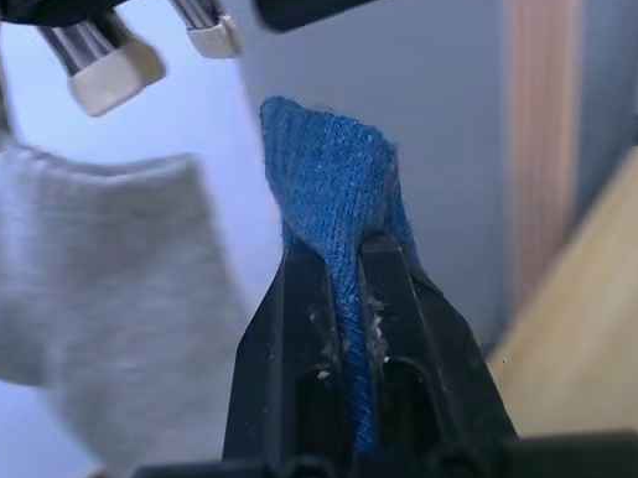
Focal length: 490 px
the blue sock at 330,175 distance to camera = 89mm.
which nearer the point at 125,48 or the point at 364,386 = The point at 364,386.
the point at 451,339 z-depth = 68mm.
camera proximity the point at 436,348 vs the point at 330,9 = The point at 436,348.
